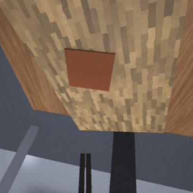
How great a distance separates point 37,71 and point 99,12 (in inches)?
8.19

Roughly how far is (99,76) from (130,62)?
0.07 meters

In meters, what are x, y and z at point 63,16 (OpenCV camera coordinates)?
(-0.059, -0.141, 0.232)

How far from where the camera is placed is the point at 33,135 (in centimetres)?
243.4

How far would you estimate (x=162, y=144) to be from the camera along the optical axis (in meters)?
2.29

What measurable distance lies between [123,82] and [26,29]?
0.24m

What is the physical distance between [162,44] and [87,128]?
38.3 centimetres

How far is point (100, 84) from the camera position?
0.33 metres

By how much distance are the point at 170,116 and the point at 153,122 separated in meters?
0.06

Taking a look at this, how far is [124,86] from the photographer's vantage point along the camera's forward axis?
33.3 centimetres

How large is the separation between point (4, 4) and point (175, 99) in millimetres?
410

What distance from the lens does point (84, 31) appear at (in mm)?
247

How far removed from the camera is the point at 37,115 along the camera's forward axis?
2.25 m

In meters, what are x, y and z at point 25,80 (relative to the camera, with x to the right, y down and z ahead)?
(-0.203, -0.045, 0.370)

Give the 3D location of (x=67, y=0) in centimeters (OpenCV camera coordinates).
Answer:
(-4.7, -15.5, 21.4)

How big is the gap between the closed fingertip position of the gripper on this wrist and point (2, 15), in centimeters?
29.8

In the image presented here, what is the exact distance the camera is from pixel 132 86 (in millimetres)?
329

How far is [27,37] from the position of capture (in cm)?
27.1

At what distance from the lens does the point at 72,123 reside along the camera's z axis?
225.6cm
